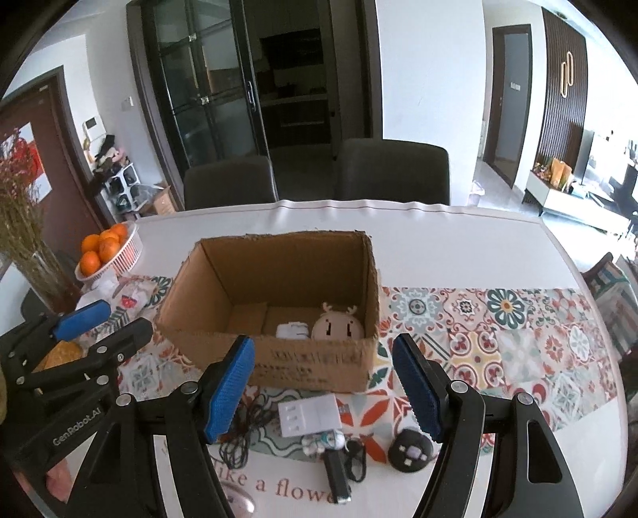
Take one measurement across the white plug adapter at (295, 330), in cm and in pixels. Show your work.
Actual size ≈ 4.4 cm
Opposite edges: (276, 330), (308, 330)
Apparent size = 308 − 276 = 32 px
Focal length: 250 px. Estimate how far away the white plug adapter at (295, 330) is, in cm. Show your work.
Distance from the camera = focal length × actual size ÷ apparent size = 250 × 4.4 ÷ 32 = 34.4 cm
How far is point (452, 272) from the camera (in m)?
0.43
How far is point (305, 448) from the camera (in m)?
0.24
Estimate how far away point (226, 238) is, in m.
0.31
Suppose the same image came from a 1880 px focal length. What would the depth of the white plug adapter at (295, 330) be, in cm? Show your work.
Distance from the camera = focal length × actual size ÷ apparent size = 1880 × 4.4 ÷ 32 = 258.5 cm
